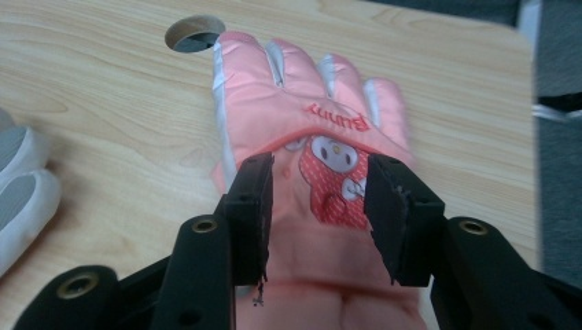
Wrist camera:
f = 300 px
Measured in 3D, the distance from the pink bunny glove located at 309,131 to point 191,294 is 7.6 cm.
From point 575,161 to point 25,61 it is 122.1 cm.
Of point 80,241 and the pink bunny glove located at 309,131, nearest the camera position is the pink bunny glove located at 309,131.
